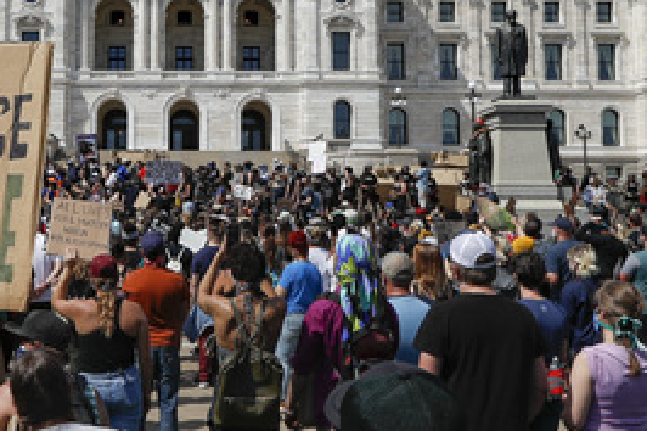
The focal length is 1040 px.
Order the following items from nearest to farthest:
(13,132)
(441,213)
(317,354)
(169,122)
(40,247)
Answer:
(13,132), (317,354), (40,247), (441,213), (169,122)

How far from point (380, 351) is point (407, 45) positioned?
5739 cm

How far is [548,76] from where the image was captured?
64580 millimetres

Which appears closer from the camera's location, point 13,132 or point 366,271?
point 13,132

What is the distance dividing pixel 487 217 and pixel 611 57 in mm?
51222

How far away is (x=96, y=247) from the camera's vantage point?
8756mm

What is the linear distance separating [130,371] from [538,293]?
8.98ft

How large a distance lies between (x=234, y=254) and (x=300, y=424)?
5.74 feet

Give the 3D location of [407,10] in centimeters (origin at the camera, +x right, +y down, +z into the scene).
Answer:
(500, -1225, 6287)

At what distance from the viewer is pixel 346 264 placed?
337 inches

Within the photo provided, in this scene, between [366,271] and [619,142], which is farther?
[619,142]

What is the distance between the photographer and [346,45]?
60.3 m

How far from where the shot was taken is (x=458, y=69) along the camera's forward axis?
208 ft

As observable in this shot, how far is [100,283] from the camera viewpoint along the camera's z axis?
714 cm

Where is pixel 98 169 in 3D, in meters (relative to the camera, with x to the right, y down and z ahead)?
(-8.83, -1.77, 40.35)

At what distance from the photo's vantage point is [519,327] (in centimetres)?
599

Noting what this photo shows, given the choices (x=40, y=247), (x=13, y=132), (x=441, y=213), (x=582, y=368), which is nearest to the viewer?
(x=13, y=132)

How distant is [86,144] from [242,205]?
1460cm

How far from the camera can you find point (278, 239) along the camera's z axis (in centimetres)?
1400

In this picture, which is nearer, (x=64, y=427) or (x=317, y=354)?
(x=64, y=427)

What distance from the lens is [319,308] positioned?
23.9 ft

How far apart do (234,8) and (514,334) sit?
55.5 m

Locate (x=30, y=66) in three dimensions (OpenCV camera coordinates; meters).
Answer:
(-1.12, -0.56, 3.86)
